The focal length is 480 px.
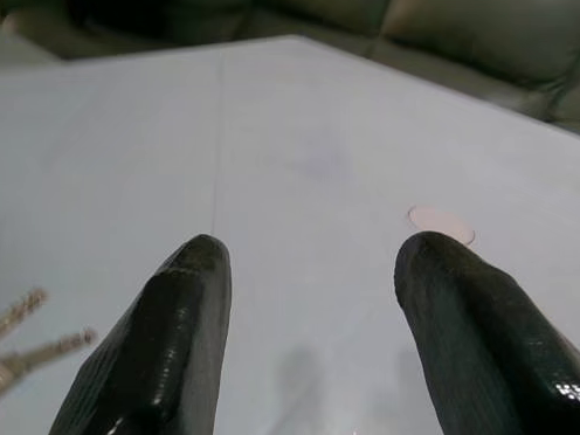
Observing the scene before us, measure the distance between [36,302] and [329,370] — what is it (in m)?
0.129

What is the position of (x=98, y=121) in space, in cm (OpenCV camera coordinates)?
(-14.7, -7.4, 36.4)

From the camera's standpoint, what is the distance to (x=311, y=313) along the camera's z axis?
231 mm

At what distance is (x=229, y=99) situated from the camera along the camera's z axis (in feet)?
1.520

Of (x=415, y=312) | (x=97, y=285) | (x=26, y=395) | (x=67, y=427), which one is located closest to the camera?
(x=67, y=427)

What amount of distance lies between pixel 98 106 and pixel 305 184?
183 millimetres

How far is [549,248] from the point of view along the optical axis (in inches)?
13.43

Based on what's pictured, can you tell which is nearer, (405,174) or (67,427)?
(67,427)

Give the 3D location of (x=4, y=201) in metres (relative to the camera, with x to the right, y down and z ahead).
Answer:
(-0.155, -0.009, 0.255)

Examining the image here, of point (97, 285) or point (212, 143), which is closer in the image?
point (97, 285)

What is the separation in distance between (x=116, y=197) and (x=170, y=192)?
0.033 m

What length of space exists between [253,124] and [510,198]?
0.752 ft

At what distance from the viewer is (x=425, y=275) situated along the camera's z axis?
0.296ft

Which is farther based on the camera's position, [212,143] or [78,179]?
[212,143]

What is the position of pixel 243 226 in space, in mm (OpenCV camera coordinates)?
(-28, 5, 284)

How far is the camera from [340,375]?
20.3 centimetres

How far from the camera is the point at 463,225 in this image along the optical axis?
34.3cm

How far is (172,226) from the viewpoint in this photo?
0.269 meters

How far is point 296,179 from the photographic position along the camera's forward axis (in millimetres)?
349

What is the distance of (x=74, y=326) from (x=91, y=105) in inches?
9.63

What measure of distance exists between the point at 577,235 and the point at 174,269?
37.7 centimetres

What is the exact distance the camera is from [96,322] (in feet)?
0.653

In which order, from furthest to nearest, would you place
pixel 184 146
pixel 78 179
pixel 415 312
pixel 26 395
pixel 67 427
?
pixel 184 146 > pixel 78 179 > pixel 26 395 > pixel 415 312 > pixel 67 427
